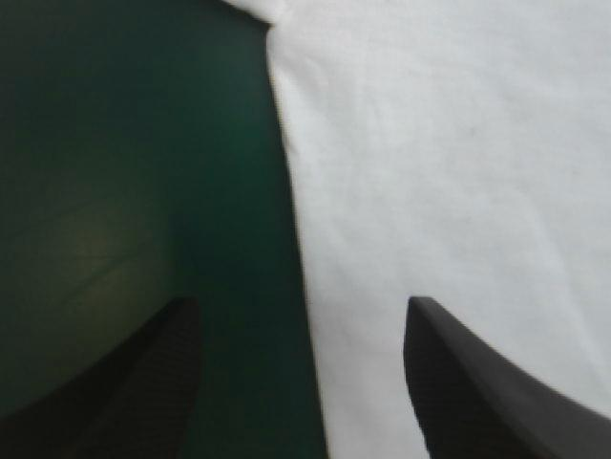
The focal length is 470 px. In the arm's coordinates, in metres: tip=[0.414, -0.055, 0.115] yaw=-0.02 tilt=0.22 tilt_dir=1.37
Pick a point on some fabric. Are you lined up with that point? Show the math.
Fabric: at (446, 124)
Going straight down, the gripper lands at: (302, 287)
Error right in the image ≈ 0.047 m
Error up in the image ≈ 0.051 m
Image right, in the arm's axes = (cos(yaw), sin(yaw)) = (cos(-0.02), sin(-0.02)) = (1.000, -0.020)
Image up, in the arm's axes = (-sin(yaw), cos(yaw)) = (0.020, 1.000)
Move = error right × image right + error up × image up = 0.047 × (1.000, -0.020) + 0.051 × (0.020, 1.000) = (0.048, 0.050) m
New position = tip + move = (0.414, -0.055) + (0.048, 0.050) = (0.462, -0.005) m
Length of the move = √(0.048² + 0.050²) = 0.069 m
Lined up (within 0.02 m)? 0.069 ≥ 0.02, so no
